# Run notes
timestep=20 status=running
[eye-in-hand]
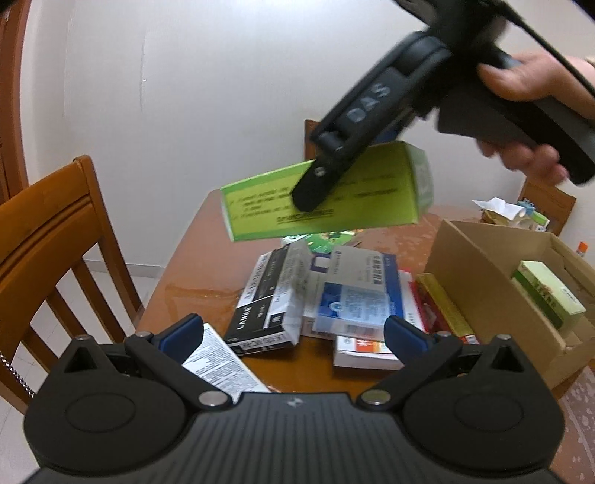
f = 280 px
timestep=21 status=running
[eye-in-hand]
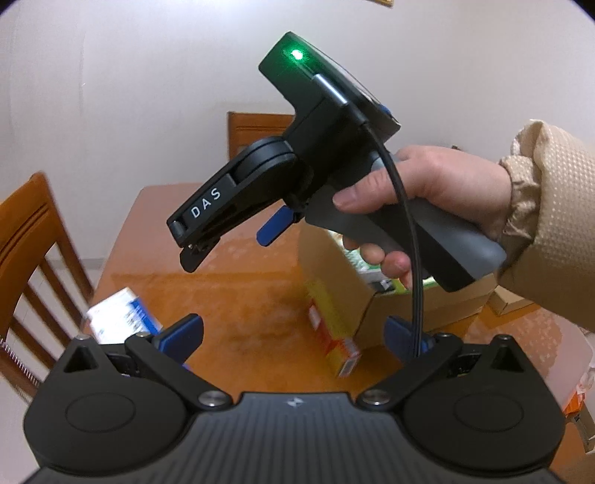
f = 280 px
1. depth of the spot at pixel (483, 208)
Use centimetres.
approximately 14.7 cm
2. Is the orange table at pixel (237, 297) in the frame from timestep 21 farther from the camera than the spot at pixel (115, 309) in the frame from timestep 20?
no
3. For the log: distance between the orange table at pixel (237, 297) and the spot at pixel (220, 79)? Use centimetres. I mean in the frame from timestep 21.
approximately 101.2 cm
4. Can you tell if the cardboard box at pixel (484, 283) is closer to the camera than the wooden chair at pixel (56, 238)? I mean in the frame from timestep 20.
yes
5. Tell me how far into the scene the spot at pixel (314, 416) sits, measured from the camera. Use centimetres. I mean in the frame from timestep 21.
approximately 5.4 cm
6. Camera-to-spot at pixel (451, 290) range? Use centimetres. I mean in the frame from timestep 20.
approximately 28.0 cm
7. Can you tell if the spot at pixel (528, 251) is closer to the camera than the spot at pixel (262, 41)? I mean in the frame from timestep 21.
yes
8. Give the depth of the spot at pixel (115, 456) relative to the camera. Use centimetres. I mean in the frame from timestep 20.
approximately 3.4 cm
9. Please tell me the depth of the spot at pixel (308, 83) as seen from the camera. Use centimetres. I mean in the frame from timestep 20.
approximately 98.8 cm
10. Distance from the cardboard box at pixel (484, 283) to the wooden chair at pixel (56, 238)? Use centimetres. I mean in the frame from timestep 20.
approximately 56.6 cm
